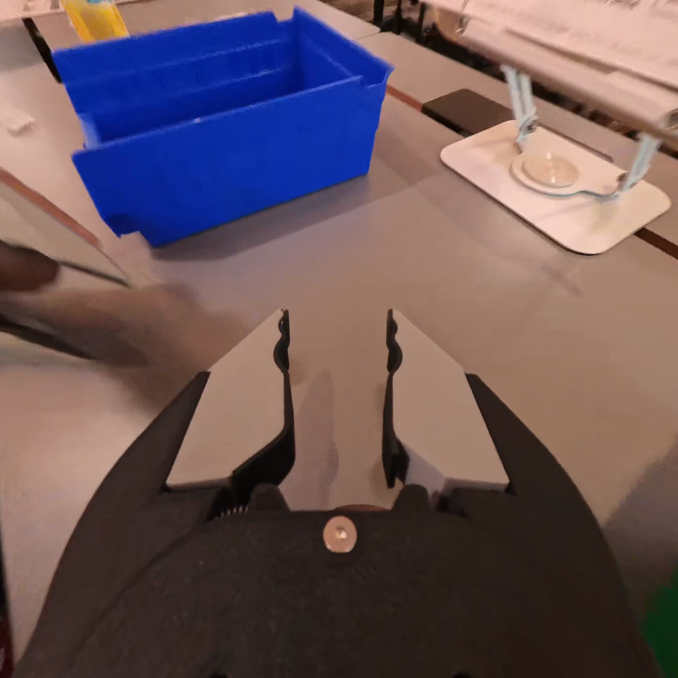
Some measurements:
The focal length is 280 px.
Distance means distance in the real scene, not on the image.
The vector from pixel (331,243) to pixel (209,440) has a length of 0.26 meters.
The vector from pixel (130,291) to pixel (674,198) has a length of 0.60 meters.
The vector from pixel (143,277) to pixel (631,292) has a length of 0.46 meters.
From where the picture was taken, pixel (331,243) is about 0.30 meters away.
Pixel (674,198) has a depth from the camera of 0.33 meters.
